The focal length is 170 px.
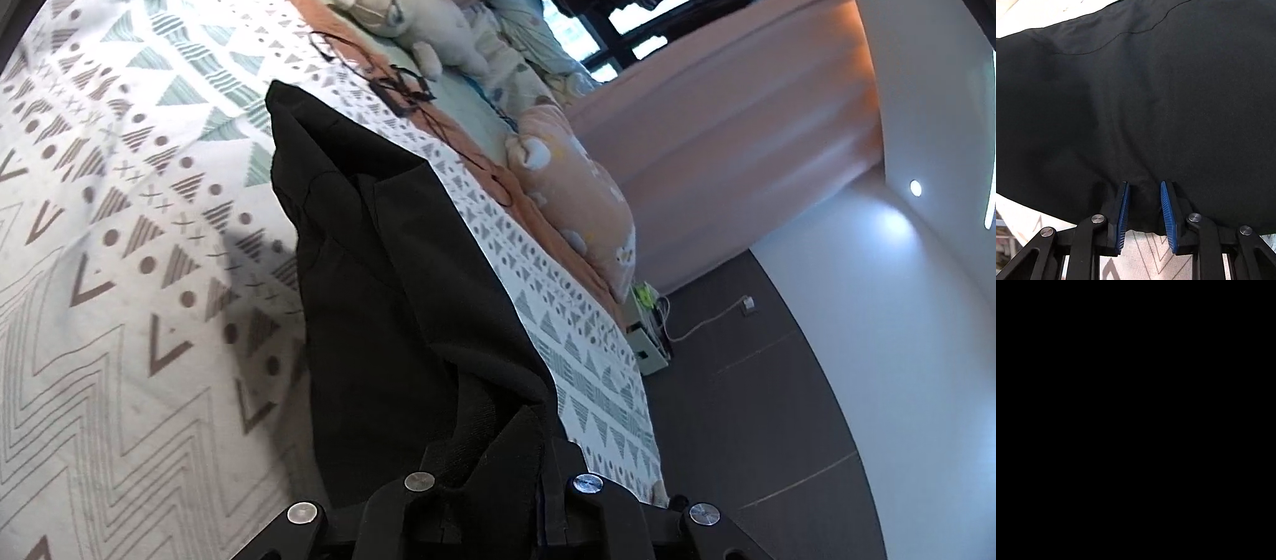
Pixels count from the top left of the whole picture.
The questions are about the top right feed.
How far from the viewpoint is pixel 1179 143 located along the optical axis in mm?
117

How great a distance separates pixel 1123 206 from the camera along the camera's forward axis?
0.090 m

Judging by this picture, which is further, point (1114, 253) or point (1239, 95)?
point (1239, 95)

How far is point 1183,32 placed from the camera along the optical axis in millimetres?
132

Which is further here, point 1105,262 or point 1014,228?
point 1014,228

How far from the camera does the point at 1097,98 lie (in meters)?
0.157

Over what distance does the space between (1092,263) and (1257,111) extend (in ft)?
0.416

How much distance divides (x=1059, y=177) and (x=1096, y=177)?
0.109 ft

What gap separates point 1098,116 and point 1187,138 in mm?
81

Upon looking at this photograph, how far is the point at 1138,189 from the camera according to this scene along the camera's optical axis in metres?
0.119

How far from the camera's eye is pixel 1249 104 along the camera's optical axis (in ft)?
0.316

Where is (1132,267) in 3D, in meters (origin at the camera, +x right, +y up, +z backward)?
(-0.004, -0.103, -0.109)

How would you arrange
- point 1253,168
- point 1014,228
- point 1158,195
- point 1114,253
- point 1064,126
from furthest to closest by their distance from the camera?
point 1014,228 → point 1064,126 → point 1158,195 → point 1253,168 → point 1114,253

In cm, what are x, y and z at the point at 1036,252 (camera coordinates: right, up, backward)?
(-4.4, -4.8, -5.3)

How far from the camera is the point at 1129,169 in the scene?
127 millimetres

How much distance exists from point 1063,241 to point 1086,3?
695mm

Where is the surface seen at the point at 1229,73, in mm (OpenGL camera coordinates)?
(69, 50, -106)

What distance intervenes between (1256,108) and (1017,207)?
1.262ft

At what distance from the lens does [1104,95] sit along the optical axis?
0.156 metres

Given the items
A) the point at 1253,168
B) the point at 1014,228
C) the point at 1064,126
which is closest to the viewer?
the point at 1253,168

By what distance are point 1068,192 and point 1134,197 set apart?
5.5 centimetres

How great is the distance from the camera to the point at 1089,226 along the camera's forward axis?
0.230 feet
